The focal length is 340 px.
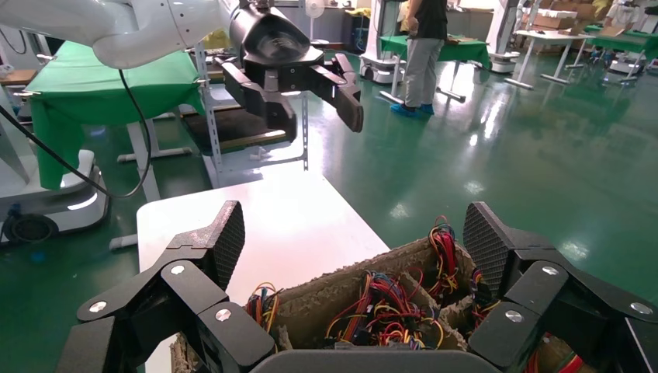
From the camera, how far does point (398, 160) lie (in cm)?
275.0

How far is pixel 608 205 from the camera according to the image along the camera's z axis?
7.704ft

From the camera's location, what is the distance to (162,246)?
845 millimetres

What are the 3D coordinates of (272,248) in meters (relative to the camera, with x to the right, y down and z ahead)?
(-0.152, 0.150, 0.876)

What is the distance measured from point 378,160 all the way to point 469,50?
1.946 m

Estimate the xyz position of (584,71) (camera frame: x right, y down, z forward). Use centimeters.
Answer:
(454.2, -212.4, 602.2)

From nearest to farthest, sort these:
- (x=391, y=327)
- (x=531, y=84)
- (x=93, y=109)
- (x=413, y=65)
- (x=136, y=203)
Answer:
(x=391, y=327), (x=93, y=109), (x=136, y=203), (x=413, y=65), (x=531, y=84)

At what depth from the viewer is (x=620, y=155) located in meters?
3.084

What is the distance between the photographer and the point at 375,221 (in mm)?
2110

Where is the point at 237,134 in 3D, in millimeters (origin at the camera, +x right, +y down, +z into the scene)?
(-528, -309, 1889)

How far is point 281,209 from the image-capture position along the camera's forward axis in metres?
1.012

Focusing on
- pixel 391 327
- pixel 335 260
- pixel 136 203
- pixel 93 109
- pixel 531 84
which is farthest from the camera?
pixel 531 84

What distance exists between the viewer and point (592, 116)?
398.4 cm

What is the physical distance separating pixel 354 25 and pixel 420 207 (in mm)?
4586

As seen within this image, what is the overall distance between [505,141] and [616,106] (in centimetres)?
252.3

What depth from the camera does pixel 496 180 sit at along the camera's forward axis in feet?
8.362

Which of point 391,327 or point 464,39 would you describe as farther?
point 464,39

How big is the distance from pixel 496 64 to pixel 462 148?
11.449 feet

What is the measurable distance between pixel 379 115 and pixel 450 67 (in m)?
2.504

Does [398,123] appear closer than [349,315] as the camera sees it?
No

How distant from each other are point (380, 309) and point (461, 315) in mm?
121

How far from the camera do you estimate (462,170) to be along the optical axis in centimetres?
264.3

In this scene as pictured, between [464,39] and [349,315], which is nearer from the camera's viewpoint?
[349,315]
